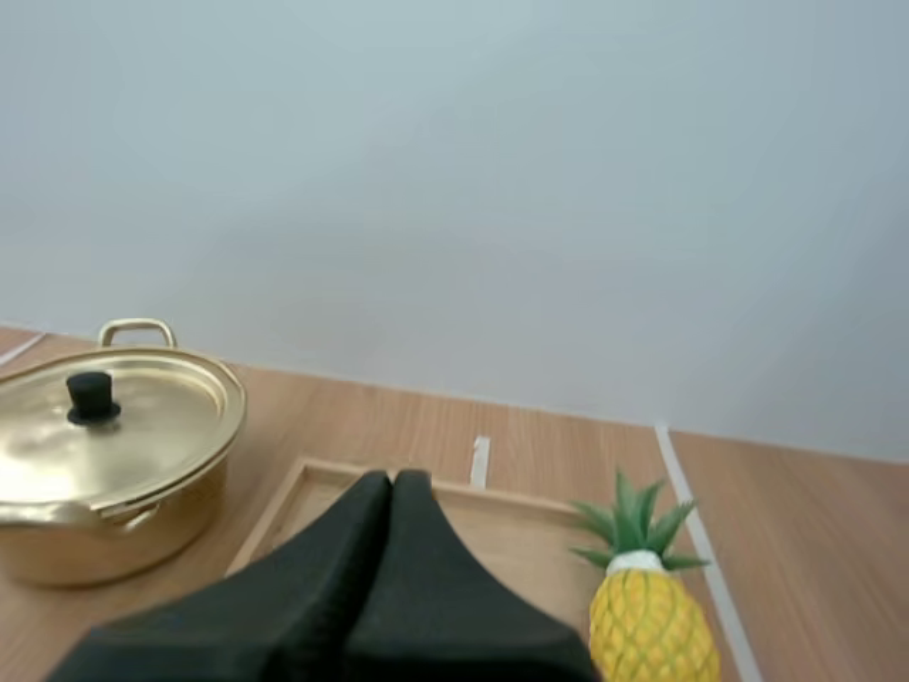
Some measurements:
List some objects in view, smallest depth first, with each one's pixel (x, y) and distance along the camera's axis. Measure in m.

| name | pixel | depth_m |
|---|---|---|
| yellow toy pineapple | [646, 627] | 0.255 |
| gold metal pot | [112, 456] | 0.304 |
| wooden tray | [526, 543] | 0.365 |

